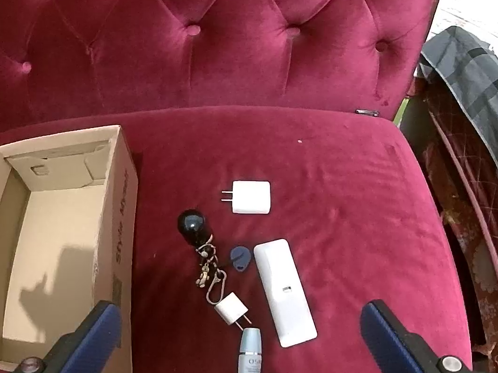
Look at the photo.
If the image is cropped to the columns between its left edge and the long white remote's center, is the black ball keychain's center inside the crop? yes
Packing a shelf left to right in the order shown in the photo, does the long white remote go in before or after the black ball keychain? after
